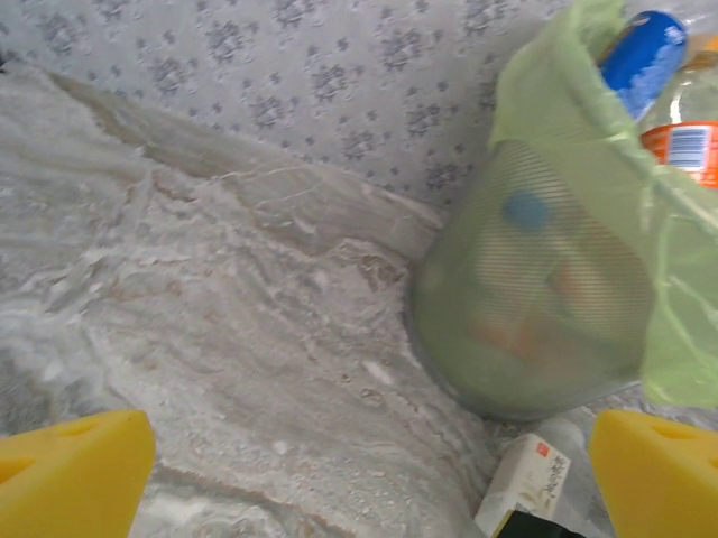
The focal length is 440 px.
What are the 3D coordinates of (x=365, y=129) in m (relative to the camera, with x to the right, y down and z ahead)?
(0.001, -0.169, 0.531)

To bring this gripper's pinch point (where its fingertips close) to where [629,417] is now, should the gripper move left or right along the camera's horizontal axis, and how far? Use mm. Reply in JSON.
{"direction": "right", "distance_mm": 49}

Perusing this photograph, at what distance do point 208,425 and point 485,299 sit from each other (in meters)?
0.235

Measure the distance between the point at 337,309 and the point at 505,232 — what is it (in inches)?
7.44

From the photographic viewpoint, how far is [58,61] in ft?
1.619

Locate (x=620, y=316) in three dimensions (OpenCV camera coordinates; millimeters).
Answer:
(155, 28, 264)

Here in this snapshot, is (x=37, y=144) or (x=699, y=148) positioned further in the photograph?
(x=37, y=144)

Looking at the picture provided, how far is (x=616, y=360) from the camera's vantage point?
29.4cm

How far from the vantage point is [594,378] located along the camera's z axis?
0.332 m

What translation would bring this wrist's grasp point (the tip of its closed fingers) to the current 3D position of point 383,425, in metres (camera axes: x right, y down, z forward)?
(0.015, 0.102, 0.295)

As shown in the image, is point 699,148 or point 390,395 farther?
point 390,395

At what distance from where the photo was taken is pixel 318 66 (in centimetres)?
47.3

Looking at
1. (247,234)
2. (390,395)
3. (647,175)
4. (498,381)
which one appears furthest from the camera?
(247,234)

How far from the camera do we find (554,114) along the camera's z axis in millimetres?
258

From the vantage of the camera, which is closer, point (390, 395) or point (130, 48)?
point (390, 395)

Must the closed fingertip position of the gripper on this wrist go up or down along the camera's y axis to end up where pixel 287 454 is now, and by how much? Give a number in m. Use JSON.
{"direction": "down", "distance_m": 0.111}

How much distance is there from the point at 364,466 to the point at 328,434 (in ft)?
0.129

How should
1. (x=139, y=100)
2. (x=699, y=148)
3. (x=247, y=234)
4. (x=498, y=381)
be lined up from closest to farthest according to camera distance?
1. (x=699, y=148)
2. (x=498, y=381)
3. (x=247, y=234)
4. (x=139, y=100)

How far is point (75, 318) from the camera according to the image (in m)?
0.346

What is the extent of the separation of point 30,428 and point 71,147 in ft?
0.912

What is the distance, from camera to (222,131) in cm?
52.6

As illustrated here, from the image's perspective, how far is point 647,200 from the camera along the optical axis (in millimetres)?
210

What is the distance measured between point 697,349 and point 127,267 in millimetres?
416

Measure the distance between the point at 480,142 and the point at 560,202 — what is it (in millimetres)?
288

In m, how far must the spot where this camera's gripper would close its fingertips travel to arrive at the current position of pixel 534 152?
0.246

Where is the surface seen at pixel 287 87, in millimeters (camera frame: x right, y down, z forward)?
(-87, -206, 496)

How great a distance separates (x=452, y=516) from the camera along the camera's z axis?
0.363m
